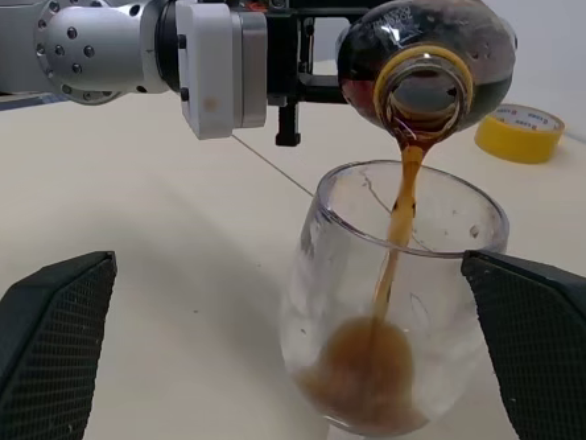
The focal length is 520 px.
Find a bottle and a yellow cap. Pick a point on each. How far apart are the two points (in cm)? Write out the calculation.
Bottle: at (425, 62), depth ≈ 15.9 cm
Yellow cap: at (520, 132), depth ≈ 56.3 cm
Offset across the image ≈ 25.8 cm
Depth offset = 56.3 - 15.9 = 40.4 cm
Total distance = √(offset across the image² + depth offset²) = √(25.8² + 40.4²) = 47.9 cm
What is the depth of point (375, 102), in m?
0.175
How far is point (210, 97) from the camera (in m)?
0.198
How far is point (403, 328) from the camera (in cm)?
16.4
